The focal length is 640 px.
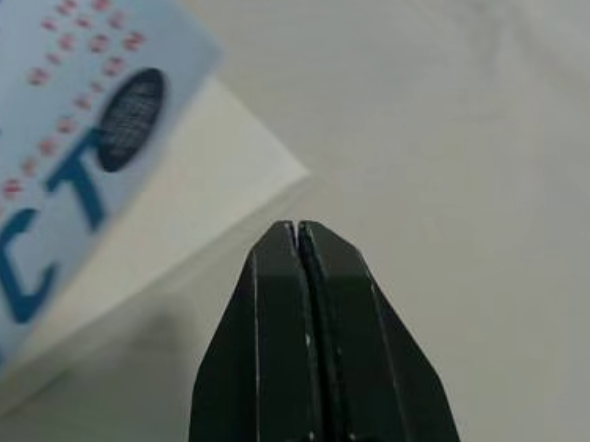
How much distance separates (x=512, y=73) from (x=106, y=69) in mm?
174

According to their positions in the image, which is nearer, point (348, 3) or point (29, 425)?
point (29, 425)

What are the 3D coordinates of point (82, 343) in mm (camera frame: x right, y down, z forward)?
(-72, 41, 211)

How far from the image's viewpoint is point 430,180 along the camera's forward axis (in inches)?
9.74

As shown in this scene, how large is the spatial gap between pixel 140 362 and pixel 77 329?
0.94 inches

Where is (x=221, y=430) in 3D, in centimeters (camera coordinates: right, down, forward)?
(-0.8, 2.2, 7.0)

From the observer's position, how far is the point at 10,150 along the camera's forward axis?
22.1cm

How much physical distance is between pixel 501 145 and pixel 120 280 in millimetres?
156

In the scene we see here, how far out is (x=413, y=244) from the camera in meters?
0.234

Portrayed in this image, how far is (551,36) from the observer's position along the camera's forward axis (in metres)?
0.294

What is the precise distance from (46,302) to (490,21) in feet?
0.759

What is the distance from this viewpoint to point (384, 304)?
0.277ft

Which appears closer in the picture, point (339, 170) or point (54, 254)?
point (54, 254)

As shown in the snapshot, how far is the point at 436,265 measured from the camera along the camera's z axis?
23.0 centimetres

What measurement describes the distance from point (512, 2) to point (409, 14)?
52mm

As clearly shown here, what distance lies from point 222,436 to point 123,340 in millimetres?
153

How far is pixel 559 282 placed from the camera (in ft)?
0.754

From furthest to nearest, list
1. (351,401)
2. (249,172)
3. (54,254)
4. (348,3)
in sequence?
(348,3)
(249,172)
(54,254)
(351,401)

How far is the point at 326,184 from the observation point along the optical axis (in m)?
0.242

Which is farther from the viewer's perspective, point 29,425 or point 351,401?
point 29,425

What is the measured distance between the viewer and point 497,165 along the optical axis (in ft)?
0.829

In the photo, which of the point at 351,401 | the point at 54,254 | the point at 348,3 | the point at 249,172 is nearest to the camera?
the point at 351,401

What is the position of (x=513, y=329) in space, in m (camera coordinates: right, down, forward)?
(0.072, 0.035, 0.221)
